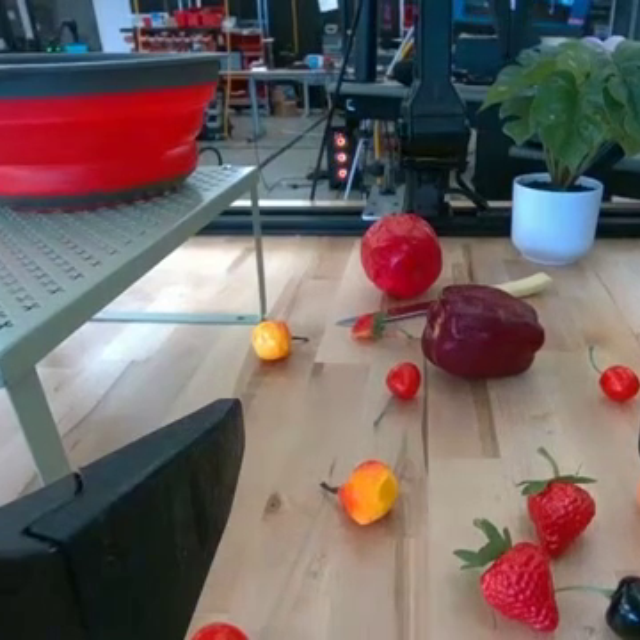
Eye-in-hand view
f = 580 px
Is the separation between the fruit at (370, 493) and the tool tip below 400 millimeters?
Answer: Yes.
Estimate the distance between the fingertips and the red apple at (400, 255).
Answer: 43.0 centimeters.
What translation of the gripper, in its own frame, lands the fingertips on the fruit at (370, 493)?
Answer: 2.2 centimeters left; 12.5 centimeters down; 14.9 centimeters forward.
